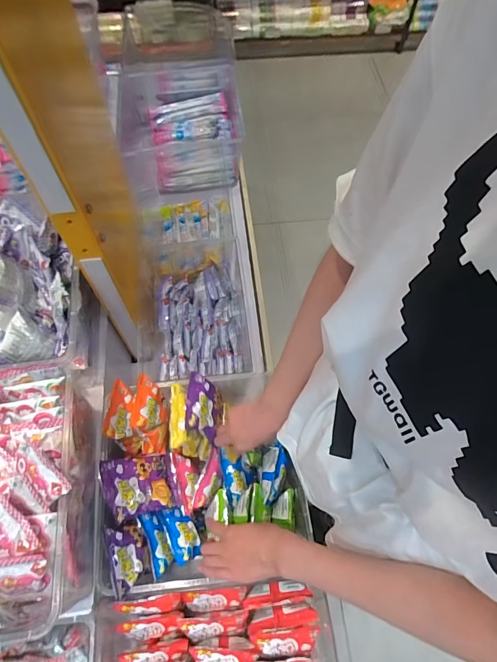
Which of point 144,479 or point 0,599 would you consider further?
point 144,479

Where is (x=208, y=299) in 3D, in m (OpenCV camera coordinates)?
(-0.084, -0.063, 0.788)

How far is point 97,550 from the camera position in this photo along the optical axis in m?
0.48

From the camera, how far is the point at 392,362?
0.24 m

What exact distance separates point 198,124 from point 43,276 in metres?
0.76

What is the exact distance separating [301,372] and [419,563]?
0.804 ft

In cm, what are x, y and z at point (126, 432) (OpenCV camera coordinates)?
(-19.1, 16.1, 56.6)

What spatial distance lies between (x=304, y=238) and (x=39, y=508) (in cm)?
184.5

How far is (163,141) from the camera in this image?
110.2cm

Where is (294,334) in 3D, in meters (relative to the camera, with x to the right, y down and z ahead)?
(0.060, 0.006, 0.481)

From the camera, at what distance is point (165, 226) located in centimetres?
95.8

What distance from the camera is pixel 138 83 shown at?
1.14 m

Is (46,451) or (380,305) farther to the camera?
(46,451)

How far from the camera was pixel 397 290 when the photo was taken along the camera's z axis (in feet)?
0.76

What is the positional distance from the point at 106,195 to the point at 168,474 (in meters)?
0.75

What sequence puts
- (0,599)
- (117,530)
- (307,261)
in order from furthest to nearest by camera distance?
(307,261), (117,530), (0,599)

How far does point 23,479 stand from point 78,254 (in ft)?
0.99

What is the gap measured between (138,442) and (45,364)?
201 millimetres

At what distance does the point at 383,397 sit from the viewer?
260mm

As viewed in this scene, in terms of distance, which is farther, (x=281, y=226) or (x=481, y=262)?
(x=281, y=226)

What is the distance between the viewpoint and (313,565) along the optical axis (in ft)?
1.26

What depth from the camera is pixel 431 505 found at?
25.8 cm

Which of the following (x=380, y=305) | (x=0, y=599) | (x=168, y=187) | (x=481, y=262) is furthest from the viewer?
(x=168, y=187)
